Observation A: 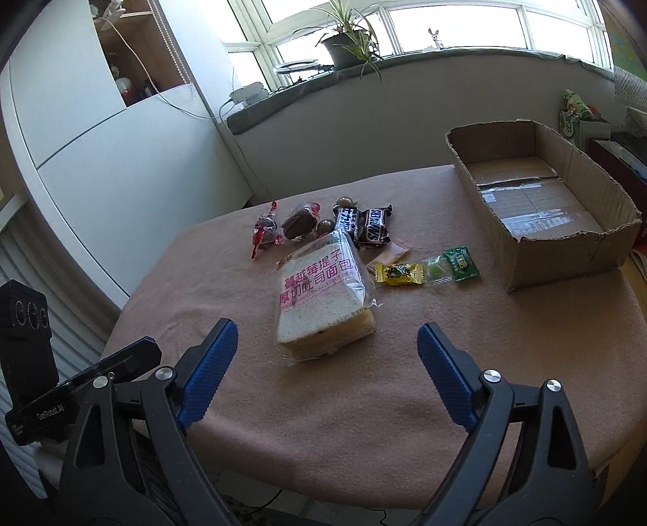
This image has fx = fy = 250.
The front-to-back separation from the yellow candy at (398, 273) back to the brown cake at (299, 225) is 10.0 cm.
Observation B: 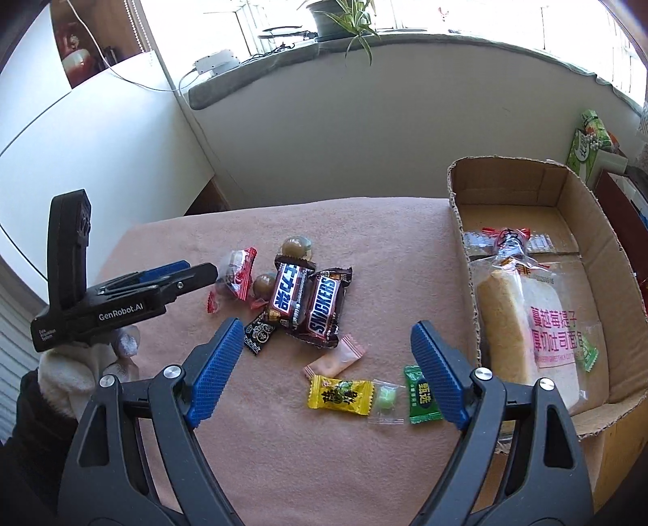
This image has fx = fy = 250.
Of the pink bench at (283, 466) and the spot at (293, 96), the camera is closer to the pink bench at (283, 466).
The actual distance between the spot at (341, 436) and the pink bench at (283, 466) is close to 5.2 cm.
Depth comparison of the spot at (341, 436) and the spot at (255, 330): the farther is the spot at (255, 330).
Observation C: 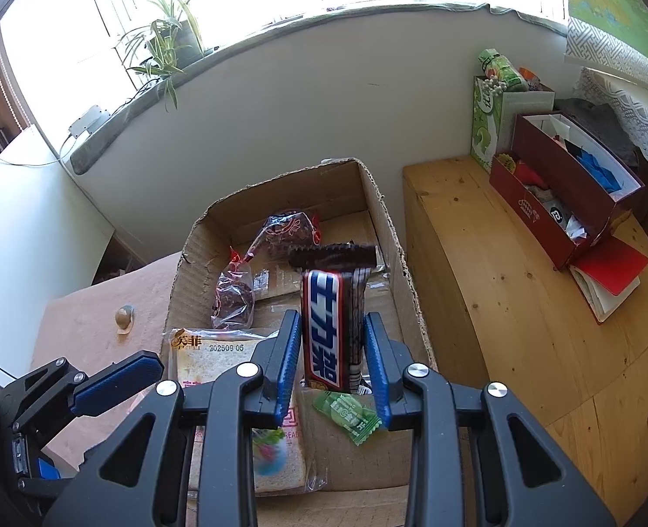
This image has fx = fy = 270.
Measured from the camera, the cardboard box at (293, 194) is 24.9 cm away.
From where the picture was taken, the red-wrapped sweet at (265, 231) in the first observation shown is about 33.4 cm away.
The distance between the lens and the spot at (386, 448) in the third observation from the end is 12.4 cm.
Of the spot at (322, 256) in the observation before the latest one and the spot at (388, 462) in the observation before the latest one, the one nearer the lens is the spot at (388, 462) in the observation before the latest one.
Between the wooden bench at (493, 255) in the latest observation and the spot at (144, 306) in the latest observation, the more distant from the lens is the wooden bench at (493, 255) in the latest observation.
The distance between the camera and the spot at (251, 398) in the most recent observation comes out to 7.1 cm.
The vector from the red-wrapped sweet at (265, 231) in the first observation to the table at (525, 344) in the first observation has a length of 32.3 cm.
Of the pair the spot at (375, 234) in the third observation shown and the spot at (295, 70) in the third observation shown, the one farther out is the spot at (295, 70) in the third observation shown.
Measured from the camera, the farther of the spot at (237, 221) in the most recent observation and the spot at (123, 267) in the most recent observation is the spot at (123, 267) in the most recent observation.
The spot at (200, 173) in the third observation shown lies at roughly 62.7 cm from the camera.
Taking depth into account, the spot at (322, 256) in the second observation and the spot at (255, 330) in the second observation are 10.2 cm apart.
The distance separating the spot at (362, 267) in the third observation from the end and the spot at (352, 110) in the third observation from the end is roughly 61.9 cm.
